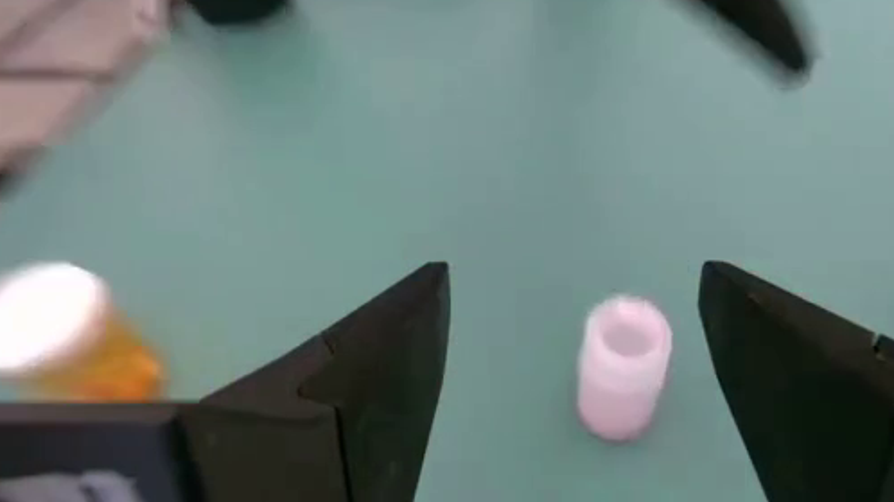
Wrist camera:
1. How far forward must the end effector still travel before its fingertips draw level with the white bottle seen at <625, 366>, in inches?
roughly 2.8 in
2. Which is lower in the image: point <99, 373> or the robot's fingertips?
point <99, 373>
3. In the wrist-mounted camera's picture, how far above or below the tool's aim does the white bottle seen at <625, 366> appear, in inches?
down by 2.9 in
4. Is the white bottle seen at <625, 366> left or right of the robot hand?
right
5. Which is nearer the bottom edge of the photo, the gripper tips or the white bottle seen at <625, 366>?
the white bottle seen at <625, 366>
